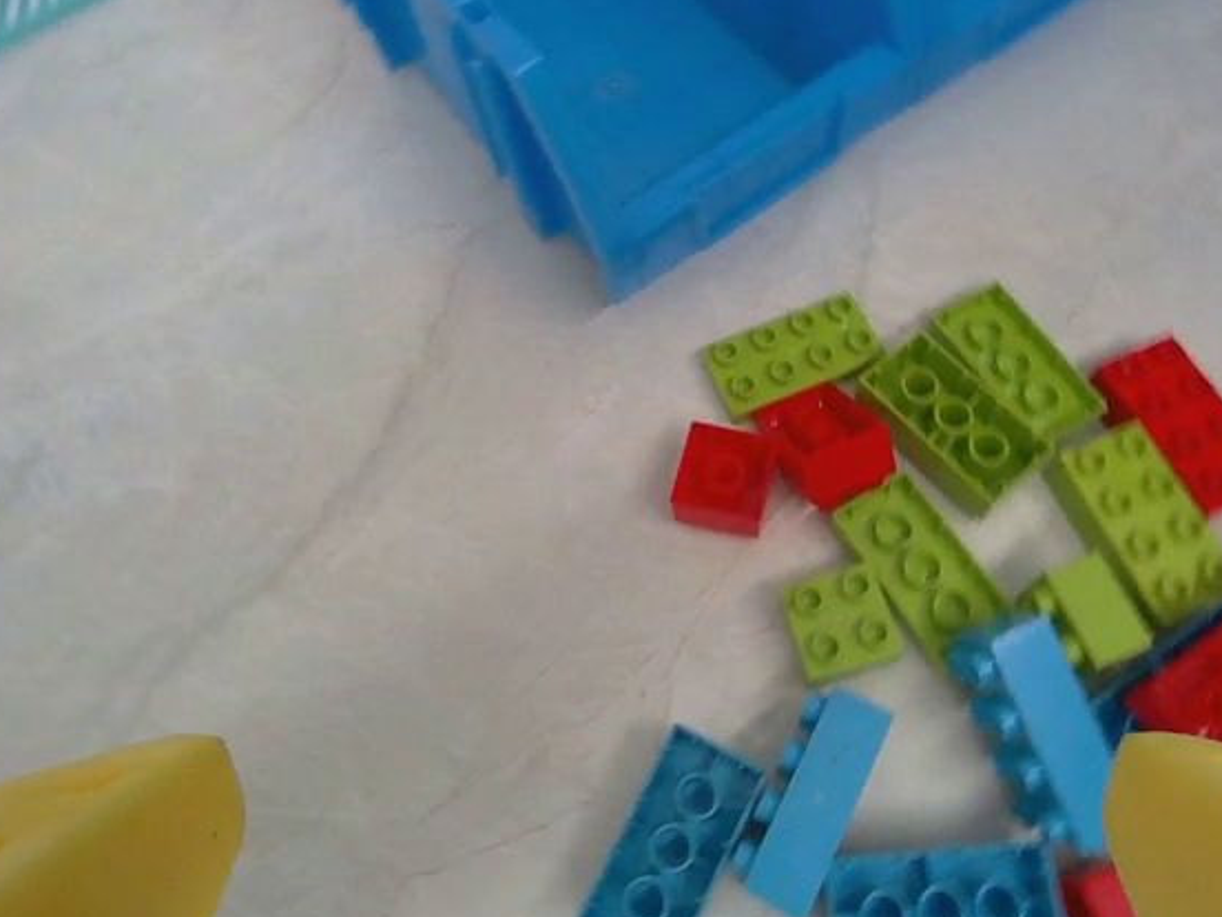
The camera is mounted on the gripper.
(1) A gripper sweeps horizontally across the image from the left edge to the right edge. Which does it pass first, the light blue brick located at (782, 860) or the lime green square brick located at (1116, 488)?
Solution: The light blue brick
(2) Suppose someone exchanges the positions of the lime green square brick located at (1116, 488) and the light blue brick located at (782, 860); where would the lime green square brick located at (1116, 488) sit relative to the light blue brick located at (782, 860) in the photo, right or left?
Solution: Left
